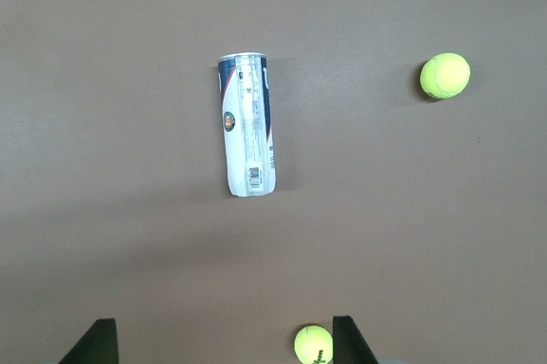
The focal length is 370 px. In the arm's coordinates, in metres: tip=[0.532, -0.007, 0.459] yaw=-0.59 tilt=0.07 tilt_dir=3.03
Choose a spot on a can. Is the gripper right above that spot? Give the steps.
Can: pixel (242, 71)
Where the gripper would land: (257, 189)
Error right in the image ≈ -0.019 m
Error up in the image ≈ 0.171 m
Image right, in the arm's axes = (cos(yaw), sin(yaw)) = (cos(-0.59), sin(-0.59)) = (0.831, -0.556)
Image up, in the arm's axes = (-sin(yaw), cos(yaw)) = (0.556, 0.831)
Move = error right × image right + error up × image up = -0.019 × (0.831, -0.556) + 0.171 × (0.556, 0.831) = (0.079, 0.153) m
Target = tip + move = (0.532, -0.007) + (0.079, 0.153) = (0.611, 0.146) m
Distance to move = √(0.079² + 0.153²) = 0.172 m
Lined up (within 0.02 m)? 0.172 ≥ 0.02, so no
